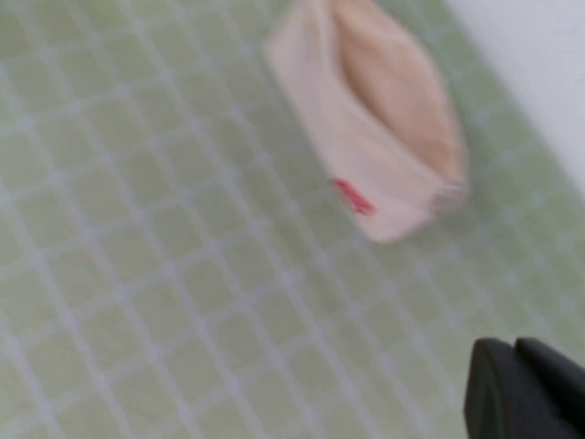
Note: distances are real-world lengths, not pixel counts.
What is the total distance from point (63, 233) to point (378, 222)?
0.805ft

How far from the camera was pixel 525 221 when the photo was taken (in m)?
0.554

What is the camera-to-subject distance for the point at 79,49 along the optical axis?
1.444 ft

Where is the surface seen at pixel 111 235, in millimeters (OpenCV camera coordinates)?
(-130, 7, 414)

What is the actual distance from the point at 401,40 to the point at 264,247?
0.638 feet

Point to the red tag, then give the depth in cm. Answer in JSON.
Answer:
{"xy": [353, 197], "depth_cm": 46.0}

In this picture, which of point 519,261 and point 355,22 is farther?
point 519,261

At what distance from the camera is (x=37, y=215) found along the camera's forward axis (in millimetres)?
400

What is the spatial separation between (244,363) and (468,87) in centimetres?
36.4

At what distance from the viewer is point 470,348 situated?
492mm

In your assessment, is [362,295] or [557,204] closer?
[362,295]

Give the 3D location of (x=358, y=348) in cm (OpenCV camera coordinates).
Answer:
(6.1, 10.2, 45.6)

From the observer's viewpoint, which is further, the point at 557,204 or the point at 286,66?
the point at 557,204

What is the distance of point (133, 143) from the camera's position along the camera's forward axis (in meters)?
0.438

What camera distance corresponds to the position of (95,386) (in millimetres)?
384

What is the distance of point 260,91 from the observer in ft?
1.597

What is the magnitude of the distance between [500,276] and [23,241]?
414 millimetres

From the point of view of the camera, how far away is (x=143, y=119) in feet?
1.459
